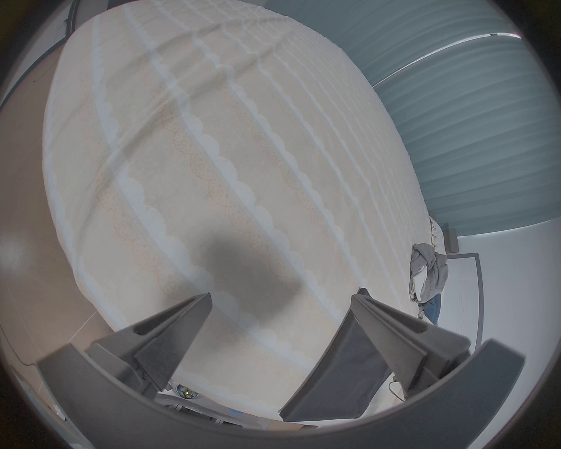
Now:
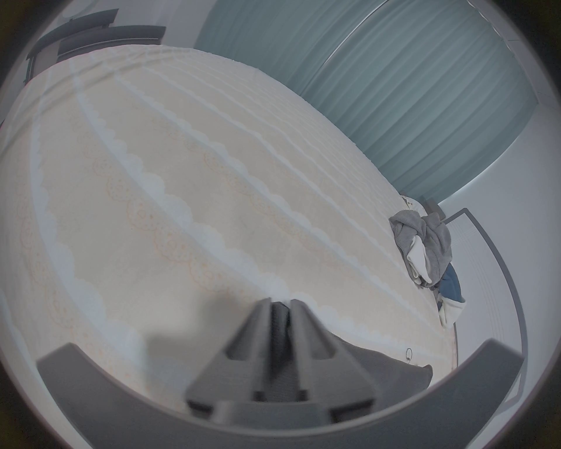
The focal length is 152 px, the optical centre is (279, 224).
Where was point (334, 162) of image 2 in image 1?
[395, 197]
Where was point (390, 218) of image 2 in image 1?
[413, 245]
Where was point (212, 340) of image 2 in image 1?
[350, 302]
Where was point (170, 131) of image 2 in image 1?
[337, 185]
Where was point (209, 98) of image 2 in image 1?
[341, 131]
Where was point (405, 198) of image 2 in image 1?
[432, 222]
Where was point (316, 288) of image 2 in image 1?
[374, 286]
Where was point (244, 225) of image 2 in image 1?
[362, 256]
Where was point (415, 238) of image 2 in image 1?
[423, 267]
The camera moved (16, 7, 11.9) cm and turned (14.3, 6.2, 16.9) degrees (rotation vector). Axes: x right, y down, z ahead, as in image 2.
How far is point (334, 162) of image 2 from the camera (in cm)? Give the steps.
Same point in image 1: (395, 197)
Lens distortion: too large to triangulate
Depth ≈ 33.2 cm
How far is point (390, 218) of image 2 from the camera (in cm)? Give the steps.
Same point in image 1: (413, 245)
Lens distortion: too large to triangulate
Depth ≈ 37.8 cm
